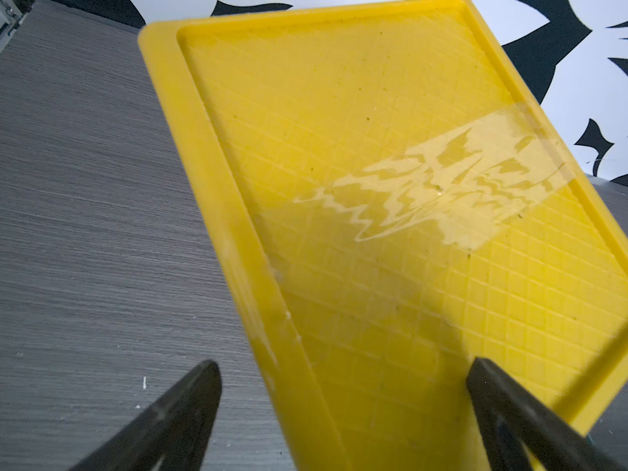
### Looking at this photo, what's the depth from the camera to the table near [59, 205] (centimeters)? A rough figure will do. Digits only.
29

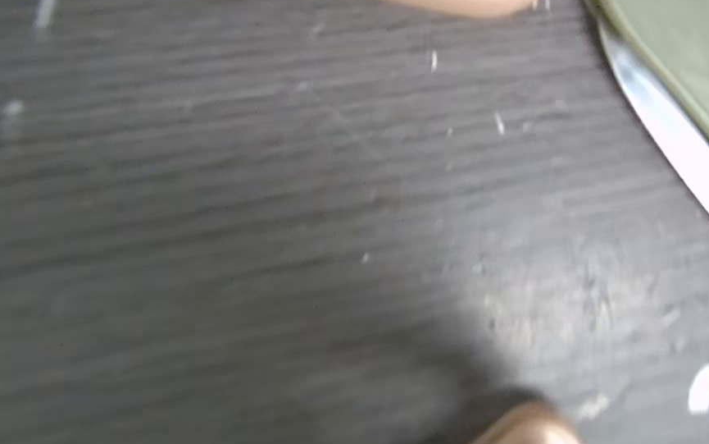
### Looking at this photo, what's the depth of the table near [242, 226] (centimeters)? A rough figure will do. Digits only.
10

